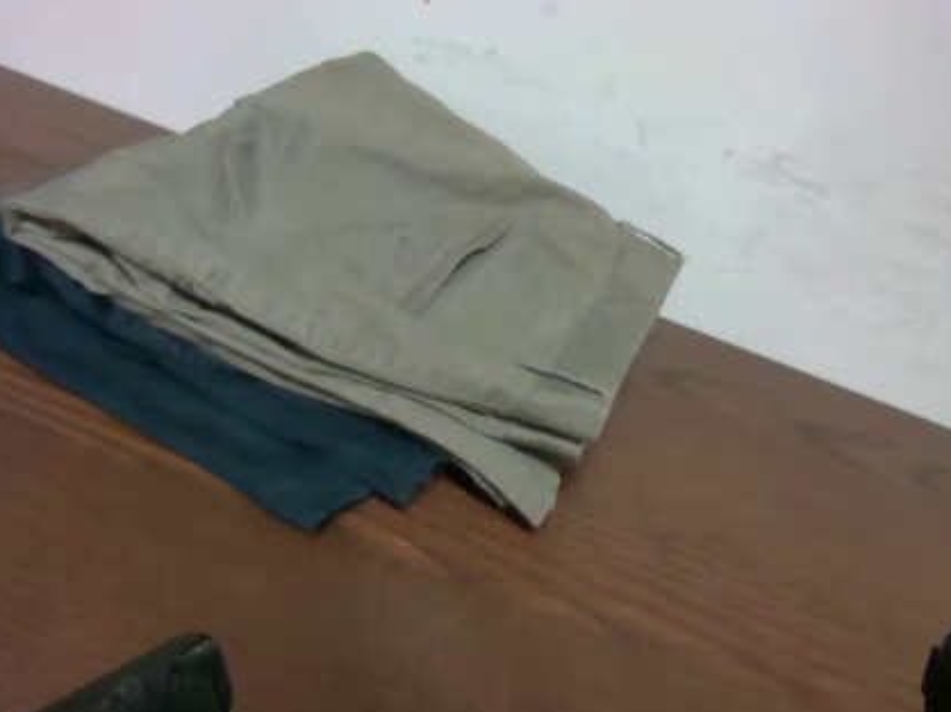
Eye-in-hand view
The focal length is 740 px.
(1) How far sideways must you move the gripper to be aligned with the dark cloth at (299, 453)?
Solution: Left: 12.1 cm
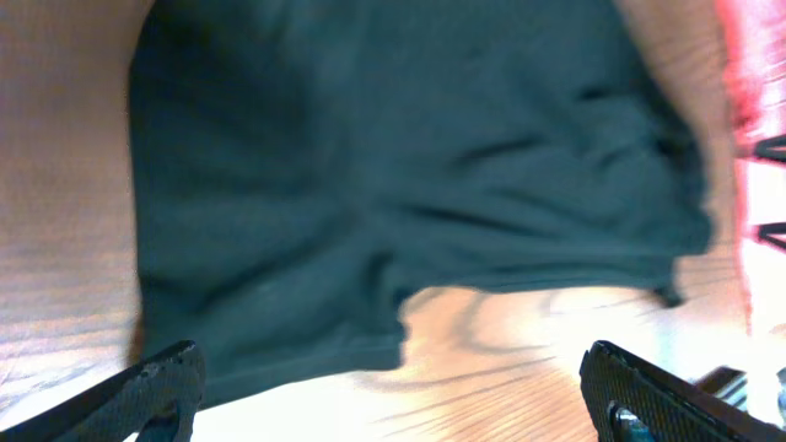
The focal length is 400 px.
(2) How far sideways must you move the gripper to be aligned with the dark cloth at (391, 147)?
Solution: Left: 0.3 cm
